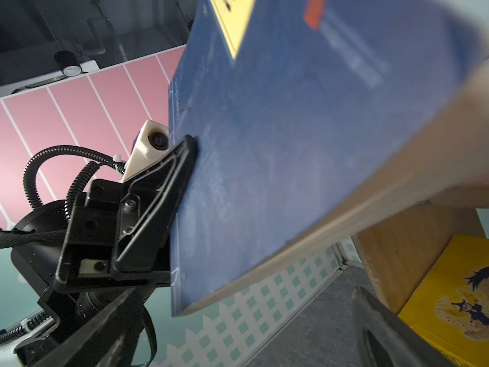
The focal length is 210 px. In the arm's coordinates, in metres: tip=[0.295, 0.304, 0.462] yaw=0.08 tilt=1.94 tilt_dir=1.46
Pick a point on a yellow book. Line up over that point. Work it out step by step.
Yellow book: at (479, 308)
Where the gripper would land: (243, 302)
Offset right in the image ≈ 0.177 m
Offset up in the image ≈ 0.108 m, after correcting for the viewing angle (in raw pixels, the point is below the landing spot)
Image right, in the arm's axes = (cos(yaw), sin(yaw)) = (cos(0.08), sin(0.08)) = (0.997, 0.080)
Image up, in the arm's axes = (-sin(yaw), cos(yaw)) = (-0.080, 0.997)
Move = offset right × image right + offset up × image up = 0.177 × (0.997, 0.080) + 0.108 × (-0.080, 0.997) = (0.168, 0.122) m
Goal = tip + move = (0.295, 0.304) + (0.168, 0.122) = (0.463, 0.426) m
Length of the move = √(0.168² + 0.122²) = 0.208 m
Lined up before the move (within 0.02 m)? 0.208 ≥ 0.02, so no
